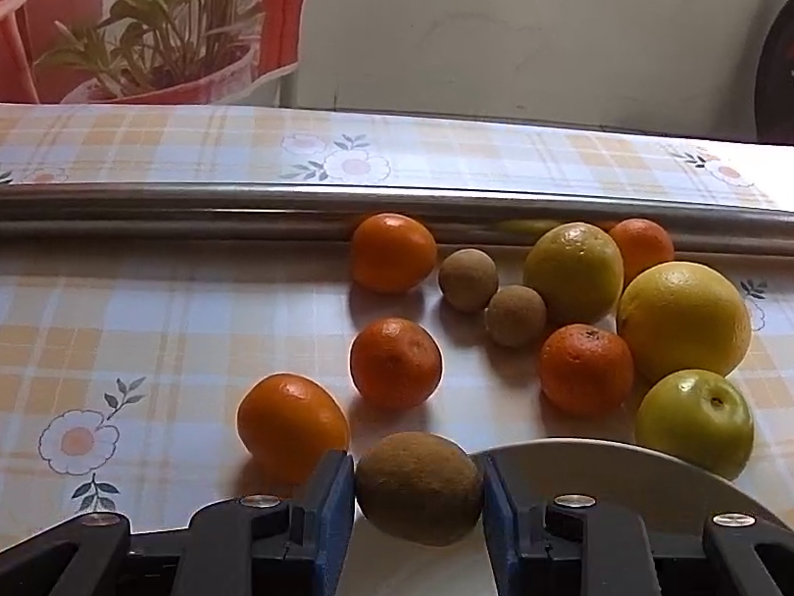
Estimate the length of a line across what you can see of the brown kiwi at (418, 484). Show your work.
Real size ≈ 2.3 cm
Edge pixels: (418, 431), (418, 543)
Apparent size = 543 − 431 = 112 px
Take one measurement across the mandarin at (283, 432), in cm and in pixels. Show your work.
Real size ≈ 3.7 cm
Edge pixels: (249, 462), (329, 393)
Apparent size = √((329 − 249)² + (462 − 393)²) = 106 px
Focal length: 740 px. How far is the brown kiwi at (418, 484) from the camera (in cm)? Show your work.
Depth = focal length × real size ÷ apparent size = 740 × 2.3 ÷ 112 = 15.2 cm
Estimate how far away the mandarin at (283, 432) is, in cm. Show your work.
Depth = focal length × real size ÷ apparent size = 740 × 3.7 ÷ 106 = 25.8 cm
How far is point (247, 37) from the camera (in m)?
1.054
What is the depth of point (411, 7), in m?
1.354
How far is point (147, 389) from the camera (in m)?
0.275
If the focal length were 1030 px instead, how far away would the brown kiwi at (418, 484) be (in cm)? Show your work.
Depth = focal length × real size ÷ apparent size = 1030 × 2.3 ÷ 112 = 21.2 cm
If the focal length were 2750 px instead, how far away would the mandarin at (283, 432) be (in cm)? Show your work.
Depth = focal length × real size ÷ apparent size = 2750 × 3.7 ÷ 106 = 96.0 cm
